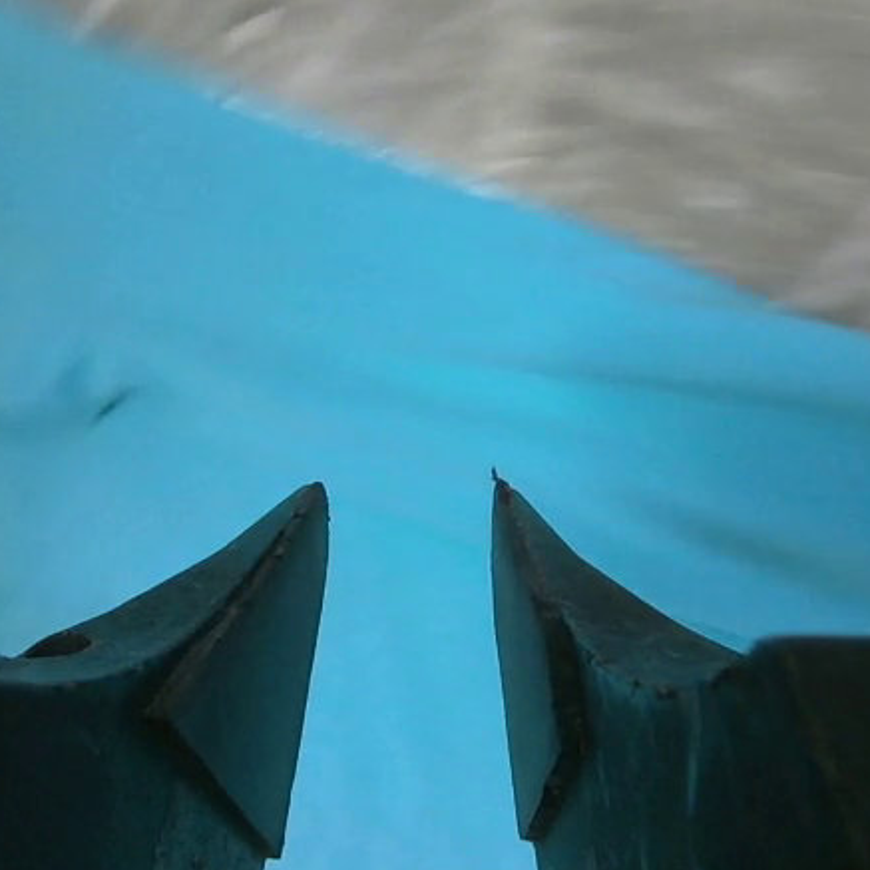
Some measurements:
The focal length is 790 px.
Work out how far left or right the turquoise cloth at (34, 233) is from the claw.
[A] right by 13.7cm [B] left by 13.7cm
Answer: B
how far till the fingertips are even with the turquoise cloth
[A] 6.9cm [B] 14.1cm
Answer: B
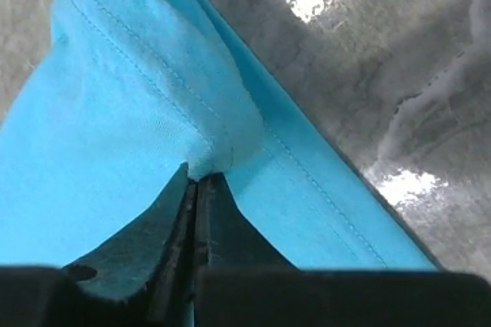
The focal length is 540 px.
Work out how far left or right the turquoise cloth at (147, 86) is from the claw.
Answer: Left by 1.6cm
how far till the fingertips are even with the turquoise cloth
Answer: 2.5cm
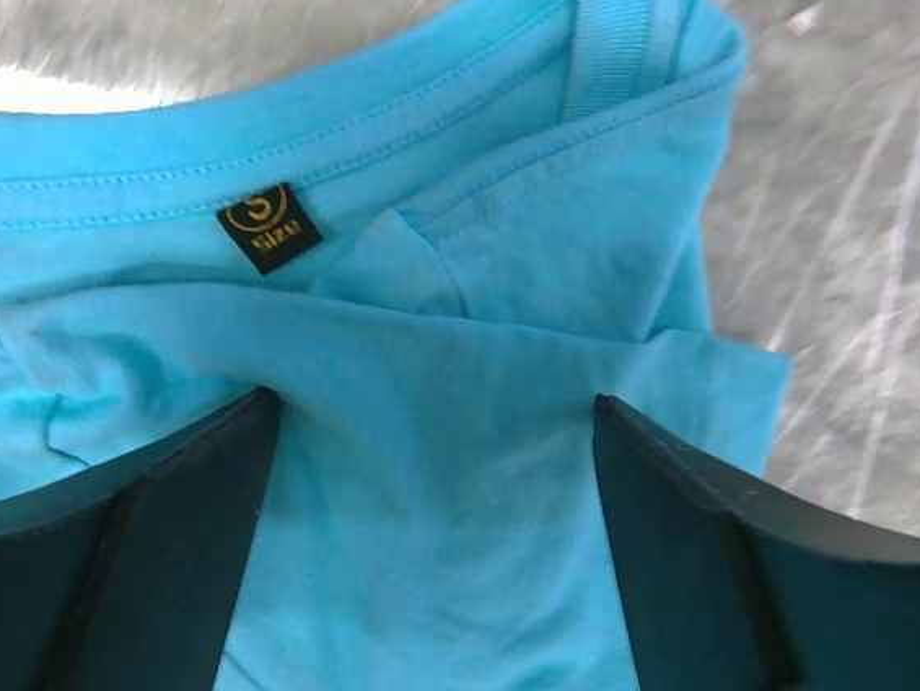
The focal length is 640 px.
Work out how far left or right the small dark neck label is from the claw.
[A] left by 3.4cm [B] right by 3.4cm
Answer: A
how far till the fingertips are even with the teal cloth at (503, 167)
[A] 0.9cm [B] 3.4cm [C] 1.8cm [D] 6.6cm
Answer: B
